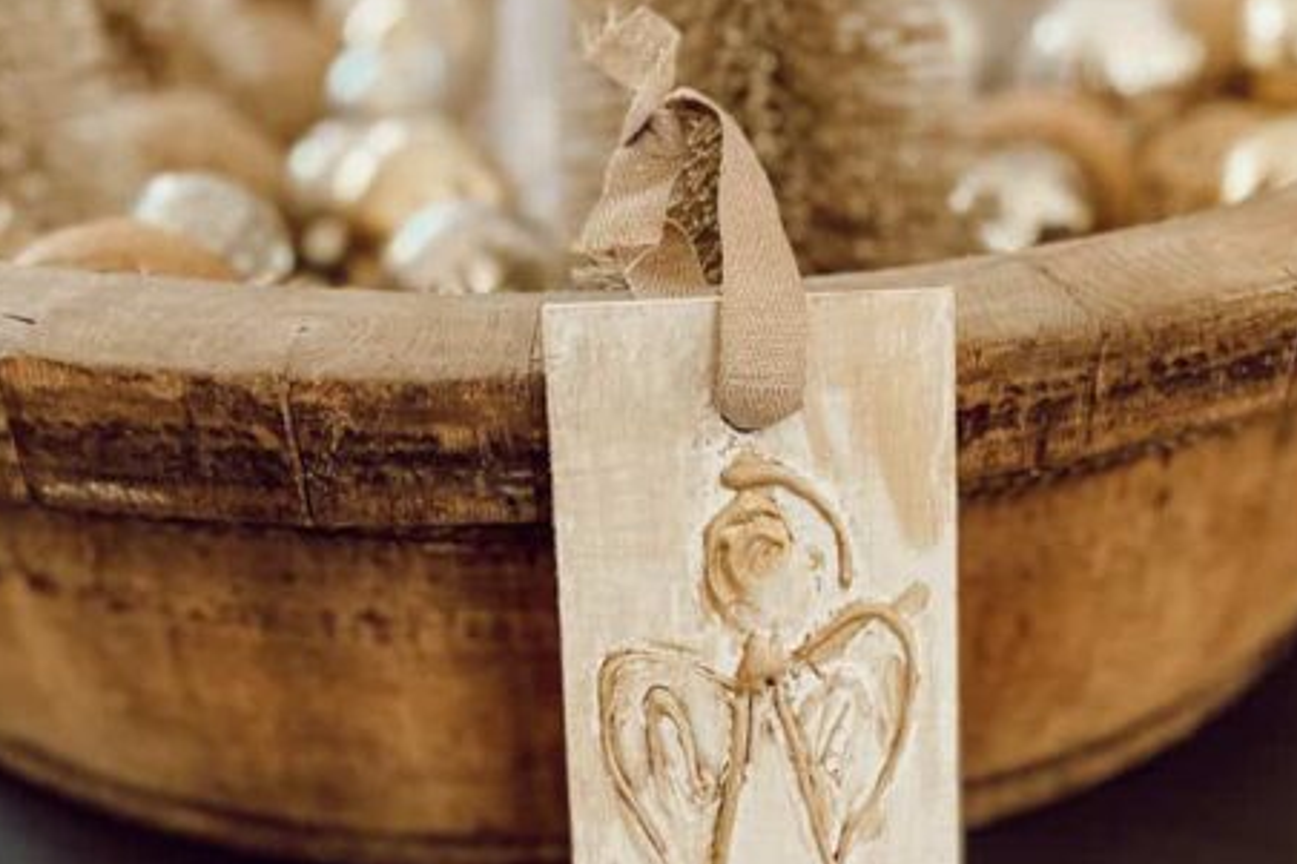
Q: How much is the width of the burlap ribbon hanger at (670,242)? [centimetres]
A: 2.6
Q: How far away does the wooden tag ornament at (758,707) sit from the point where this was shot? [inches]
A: 16.7
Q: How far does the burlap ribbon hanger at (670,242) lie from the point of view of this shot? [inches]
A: 16.8
